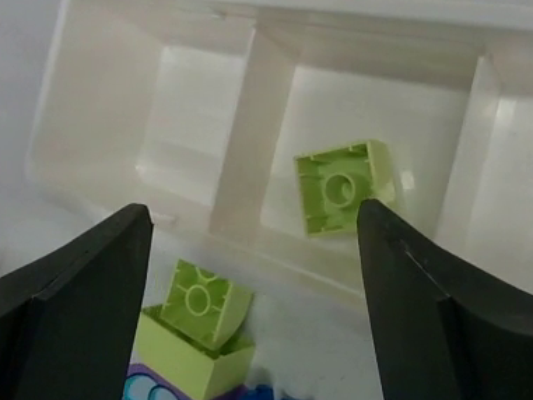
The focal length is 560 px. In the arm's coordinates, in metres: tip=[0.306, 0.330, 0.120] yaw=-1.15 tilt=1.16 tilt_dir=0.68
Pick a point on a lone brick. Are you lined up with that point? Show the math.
Lone brick: at (344, 183)
Going straight down, the gripper lands at: (348, 225)
Gap right in the picture ≈ -0.002 m
Gap up in the picture ≈ 0.015 m
Picture right, in the arm's axes = (cos(yaw), sin(yaw)) = (cos(-1.15), sin(-1.15)) = (0.408, -0.913)
Picture up, in the arm's axes = (-sin(yaw), cos(yaw)) = (0.913, 0.408)
Move = gap right × picture right + gap up × picture up = -0.002 × (0.408, -0.913) + 0.015 × (0.913, 0.408) = (0.013, 0.008) m
New position = tip + move = (0.306, 0.330) + (0.013, 0.008) = (0.319, 0.338) m
Length of the move = √(0.013² + 0.008²) = 0.015 m
Lined up (within 0.02 m)? 0.015 < 0.02, so yes
